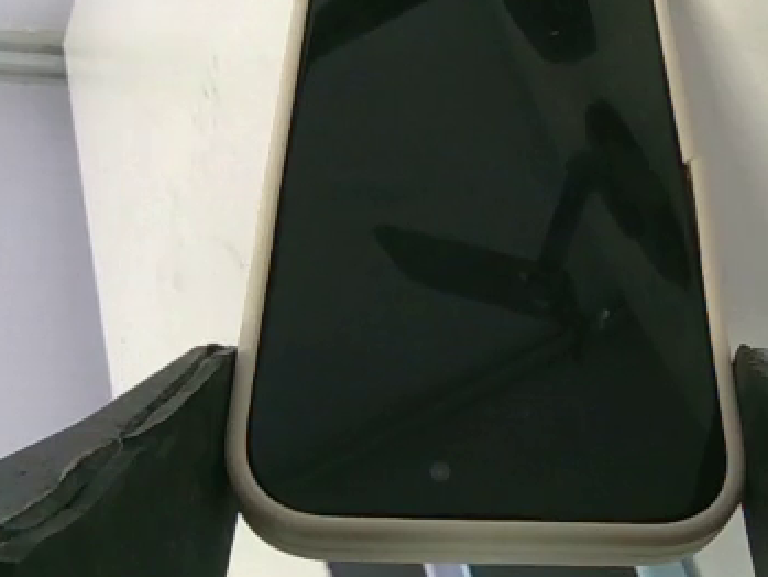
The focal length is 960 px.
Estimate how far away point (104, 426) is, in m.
0.106
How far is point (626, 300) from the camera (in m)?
0.143
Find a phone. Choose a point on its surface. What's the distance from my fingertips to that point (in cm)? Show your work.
Where the fingertips would meet: pixel (494, 369), depth ≈ 14.9 cm
Phone: pixel (487, 404), depth ≈ 13.3 cm
Forward = object depth − fingertip depth = 13.3 − 14.9 = -1.6 cm
Right of the fingertips ≈ -0.1 cm
Down from the fingertips ≈ 0.3 cm
Straight-line distance = √(forward² + right² + down²) = √((-1.6)² + (-0.1)² + 0.3²) = 1.6 cm
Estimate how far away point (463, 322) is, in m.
0.139
